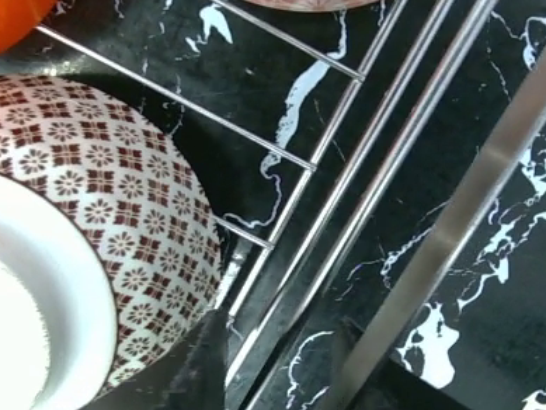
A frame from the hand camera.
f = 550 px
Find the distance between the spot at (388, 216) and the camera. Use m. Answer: Approximately 0.203 metres.
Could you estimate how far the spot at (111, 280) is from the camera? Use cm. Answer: 13.6 centimetres from the camera.
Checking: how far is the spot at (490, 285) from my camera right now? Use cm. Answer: Close to 20.7 centimetres.
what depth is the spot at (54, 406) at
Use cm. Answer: The spot at (54, 406) sits about 13.4 centimetres away.
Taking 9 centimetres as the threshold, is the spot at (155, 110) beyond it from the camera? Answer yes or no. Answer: Yes.
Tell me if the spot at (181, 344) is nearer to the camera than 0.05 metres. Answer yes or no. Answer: No.
